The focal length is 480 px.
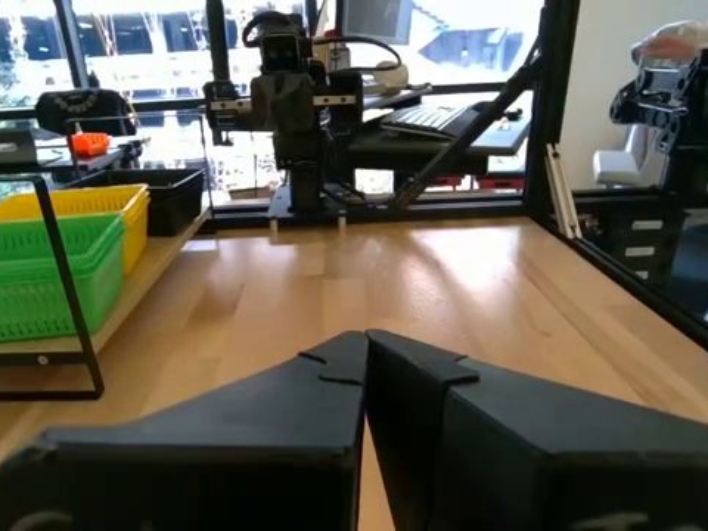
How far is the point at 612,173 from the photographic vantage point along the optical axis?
1155 mm

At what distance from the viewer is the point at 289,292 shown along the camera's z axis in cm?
53.8

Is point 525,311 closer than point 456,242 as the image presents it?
Yes

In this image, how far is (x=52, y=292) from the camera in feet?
1.196

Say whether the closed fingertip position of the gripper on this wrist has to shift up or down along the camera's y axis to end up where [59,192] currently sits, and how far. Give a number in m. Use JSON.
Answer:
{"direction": "up", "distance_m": 0.109}

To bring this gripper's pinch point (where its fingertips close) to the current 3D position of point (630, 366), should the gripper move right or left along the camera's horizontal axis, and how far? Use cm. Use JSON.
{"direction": "right", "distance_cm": 21.6}

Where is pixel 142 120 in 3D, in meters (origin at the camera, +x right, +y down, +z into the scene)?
(-1.294, -0.886, 2.829)

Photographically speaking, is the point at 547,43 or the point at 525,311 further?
the point at 547,43

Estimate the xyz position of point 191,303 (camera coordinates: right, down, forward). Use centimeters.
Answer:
(-17.9, 4.1, 51.2)

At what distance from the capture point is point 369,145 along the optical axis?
1.010m

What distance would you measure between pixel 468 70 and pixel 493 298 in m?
2.589

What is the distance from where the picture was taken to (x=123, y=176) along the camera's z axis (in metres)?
0.687

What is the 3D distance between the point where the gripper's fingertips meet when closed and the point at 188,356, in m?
0.342

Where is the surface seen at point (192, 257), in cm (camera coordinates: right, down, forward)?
(-22.6, -1.1, 65.4)

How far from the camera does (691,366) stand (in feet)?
1.281

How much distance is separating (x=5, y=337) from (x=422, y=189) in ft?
1.884

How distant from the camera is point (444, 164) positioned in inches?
29.20

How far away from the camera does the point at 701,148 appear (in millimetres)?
732

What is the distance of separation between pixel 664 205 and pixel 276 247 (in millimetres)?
581

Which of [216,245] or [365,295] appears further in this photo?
[216,245]

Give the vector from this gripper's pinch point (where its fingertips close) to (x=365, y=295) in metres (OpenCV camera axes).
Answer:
(0.008, 0.013, 0.416)

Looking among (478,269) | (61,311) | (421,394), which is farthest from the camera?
(478,269)

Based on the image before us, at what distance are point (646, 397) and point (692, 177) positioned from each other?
0.544 metres

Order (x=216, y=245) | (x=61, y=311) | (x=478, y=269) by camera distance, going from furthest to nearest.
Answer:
1. (x=216, y=245)
2. (x=478, y=269)
3. (x=61, y=311)

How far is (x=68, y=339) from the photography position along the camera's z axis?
0.374m

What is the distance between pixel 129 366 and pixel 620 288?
1.645ft

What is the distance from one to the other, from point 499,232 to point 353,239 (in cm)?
21.8
